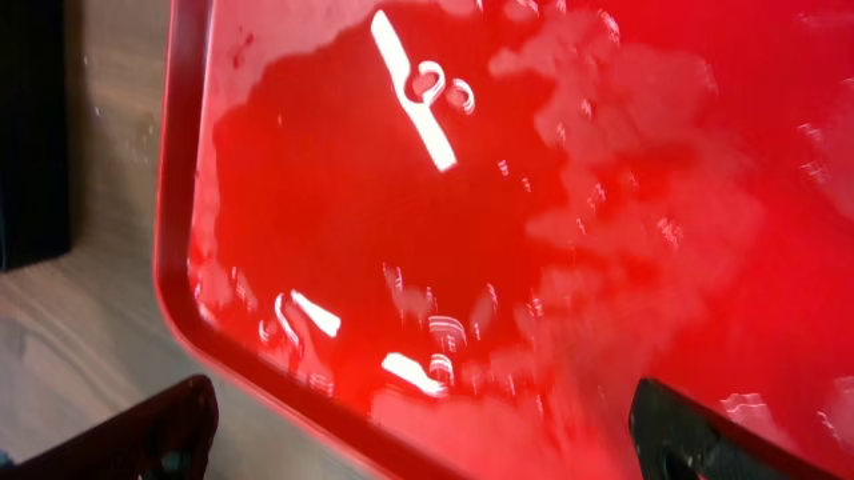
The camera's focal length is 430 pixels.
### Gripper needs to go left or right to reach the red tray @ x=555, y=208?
right

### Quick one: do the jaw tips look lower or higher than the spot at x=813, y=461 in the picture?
higher

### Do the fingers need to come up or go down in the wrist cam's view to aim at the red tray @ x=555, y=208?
up

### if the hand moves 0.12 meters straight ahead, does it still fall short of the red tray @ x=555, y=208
no

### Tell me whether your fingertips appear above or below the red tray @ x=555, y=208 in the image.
below

